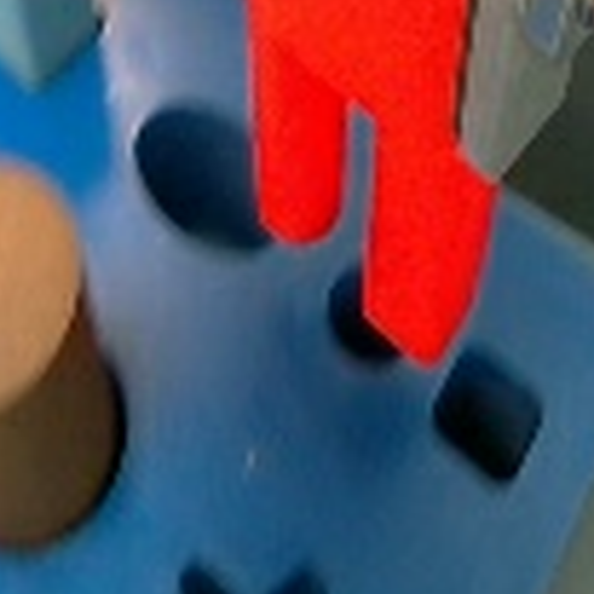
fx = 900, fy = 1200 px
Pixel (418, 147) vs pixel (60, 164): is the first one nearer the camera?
Yes.
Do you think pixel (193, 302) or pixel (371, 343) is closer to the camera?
Pixel (193, 302) is the nearer one.
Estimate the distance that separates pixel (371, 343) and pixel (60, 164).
Best guess: 9.3 centimeters.
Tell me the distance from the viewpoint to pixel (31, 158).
23.8 centimeters from the camera.
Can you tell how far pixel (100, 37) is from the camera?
Estimated at 25.5 centimeters.
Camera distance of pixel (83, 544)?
Its depth is about 20.1 centimeters.
